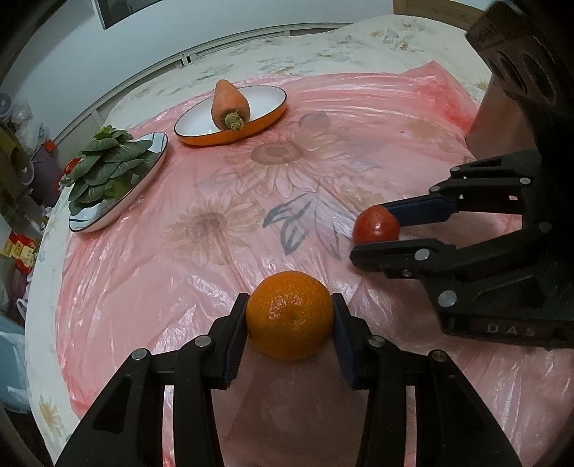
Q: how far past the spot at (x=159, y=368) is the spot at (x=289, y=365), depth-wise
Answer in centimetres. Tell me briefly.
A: Just about 4.5 cm.
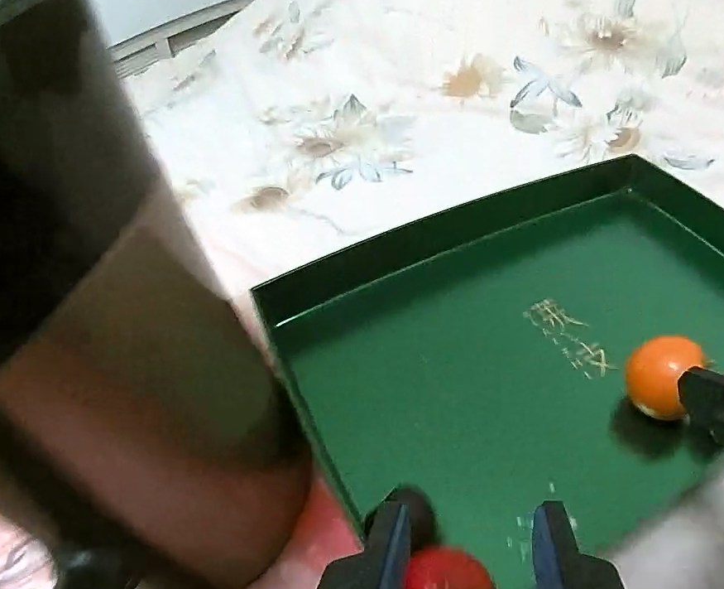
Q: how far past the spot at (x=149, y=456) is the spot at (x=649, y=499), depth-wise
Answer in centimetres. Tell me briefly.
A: Just about 3.1 cm.
